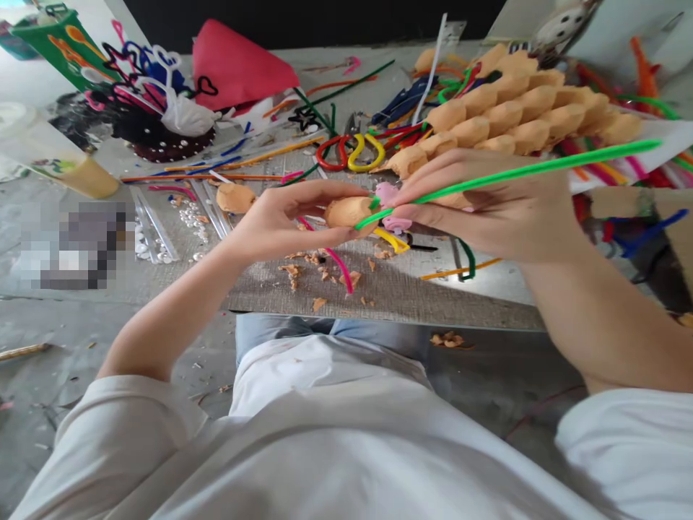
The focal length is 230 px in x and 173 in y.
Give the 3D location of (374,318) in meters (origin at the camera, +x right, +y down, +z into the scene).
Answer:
(0.030, 0.089, 0.274)

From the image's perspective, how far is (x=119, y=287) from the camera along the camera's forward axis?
288mm

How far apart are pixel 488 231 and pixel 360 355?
0.371m

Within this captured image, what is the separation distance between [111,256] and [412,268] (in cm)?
44.1

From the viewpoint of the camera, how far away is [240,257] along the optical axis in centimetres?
19.0

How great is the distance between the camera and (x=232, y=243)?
18.7 cm

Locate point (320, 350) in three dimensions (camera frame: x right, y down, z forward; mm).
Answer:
(-50, 219, 410)

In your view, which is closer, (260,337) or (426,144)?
(426,144)

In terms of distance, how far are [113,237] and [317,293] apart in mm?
338

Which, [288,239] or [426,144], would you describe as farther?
[426,144]

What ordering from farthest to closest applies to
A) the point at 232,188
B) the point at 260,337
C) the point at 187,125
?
the point at 260,337
the point at 187,125
the point at 232,188

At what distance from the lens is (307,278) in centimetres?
28.6

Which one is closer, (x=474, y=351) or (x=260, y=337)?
(x=260, y=337)

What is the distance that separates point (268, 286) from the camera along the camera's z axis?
27.7 cm

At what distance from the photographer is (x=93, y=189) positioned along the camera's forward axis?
0.918 ft

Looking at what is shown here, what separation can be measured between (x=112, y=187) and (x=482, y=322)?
589 millimetres

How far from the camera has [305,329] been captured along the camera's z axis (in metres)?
0.552

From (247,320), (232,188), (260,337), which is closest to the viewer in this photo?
(232,188)

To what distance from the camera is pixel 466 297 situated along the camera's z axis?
301mm

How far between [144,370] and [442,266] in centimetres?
38.4

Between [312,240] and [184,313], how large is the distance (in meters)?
0.173

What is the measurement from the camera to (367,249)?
31.4 cm

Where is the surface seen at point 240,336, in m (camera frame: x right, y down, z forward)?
(-0.265, 0.255, 0.525)
